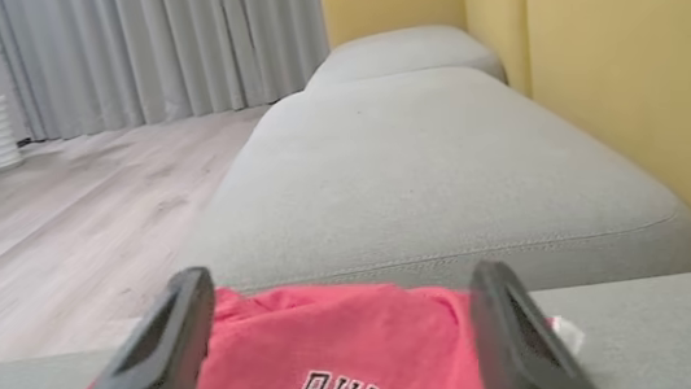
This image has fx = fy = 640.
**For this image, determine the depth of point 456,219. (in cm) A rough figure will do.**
63 cm.

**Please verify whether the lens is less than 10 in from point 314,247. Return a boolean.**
False

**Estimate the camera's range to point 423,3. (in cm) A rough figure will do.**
272 cm.

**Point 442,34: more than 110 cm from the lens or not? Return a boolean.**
True

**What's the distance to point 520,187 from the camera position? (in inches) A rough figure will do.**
26 in.

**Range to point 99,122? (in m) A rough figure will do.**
3.84 m.

